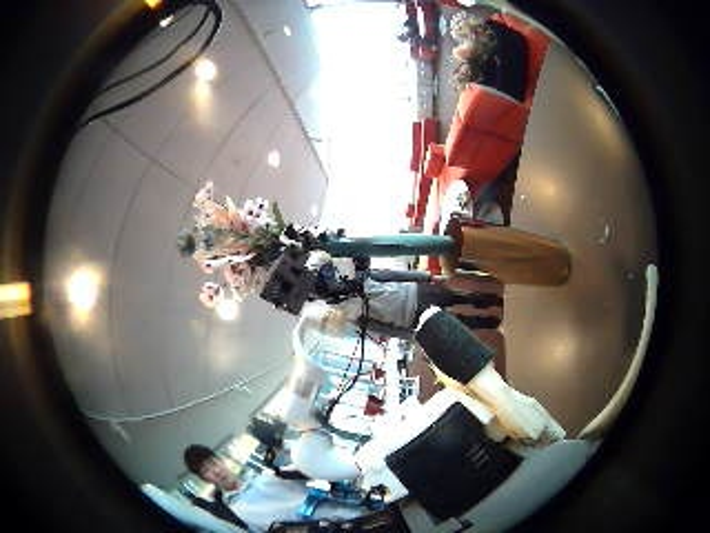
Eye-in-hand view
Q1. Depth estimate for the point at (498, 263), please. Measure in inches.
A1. 8

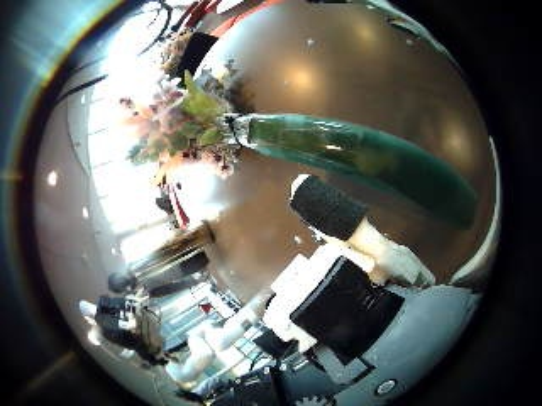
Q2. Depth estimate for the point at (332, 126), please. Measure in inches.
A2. 3

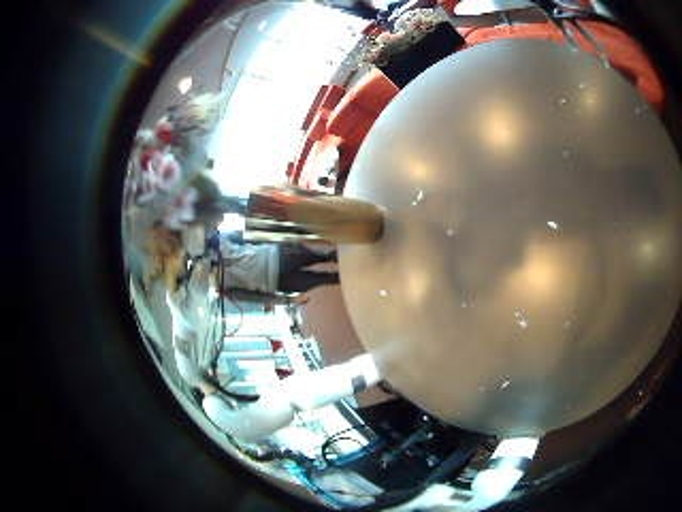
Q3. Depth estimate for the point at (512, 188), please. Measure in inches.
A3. 8

